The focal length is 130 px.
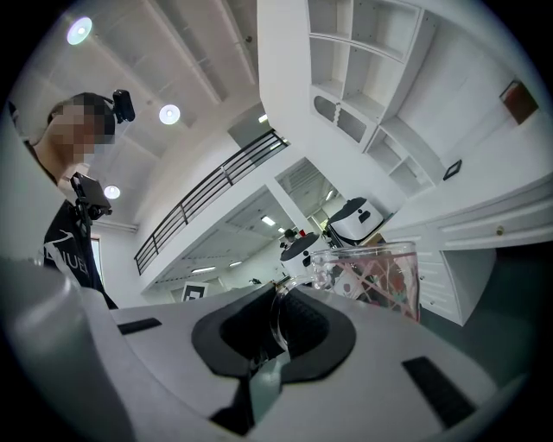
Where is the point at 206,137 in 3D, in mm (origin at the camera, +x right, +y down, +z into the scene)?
(-2173, -2503, 3250)

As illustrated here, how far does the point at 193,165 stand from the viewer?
10.562 feet

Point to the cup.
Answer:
(369, 278)

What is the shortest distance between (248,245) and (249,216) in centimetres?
222.5

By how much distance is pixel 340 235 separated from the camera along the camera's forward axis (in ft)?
4.841

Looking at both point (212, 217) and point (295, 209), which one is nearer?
point (295, 209)

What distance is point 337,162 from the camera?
1663 millimetres

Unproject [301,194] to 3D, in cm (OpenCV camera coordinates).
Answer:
(78.6, -90.7, 443.9)

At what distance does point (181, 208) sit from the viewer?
302.0 centimetres

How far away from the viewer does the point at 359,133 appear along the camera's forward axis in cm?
76.2

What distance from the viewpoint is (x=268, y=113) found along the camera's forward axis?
92.53 inches

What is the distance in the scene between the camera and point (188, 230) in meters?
2.670

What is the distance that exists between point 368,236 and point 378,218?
0.987 ft

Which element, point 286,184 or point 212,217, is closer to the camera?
point 212,217

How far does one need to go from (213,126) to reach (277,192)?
10.141 ft

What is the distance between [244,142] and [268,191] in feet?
6.034

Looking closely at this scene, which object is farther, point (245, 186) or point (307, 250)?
point (245, 186)

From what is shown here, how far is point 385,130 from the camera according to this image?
1.877 ft
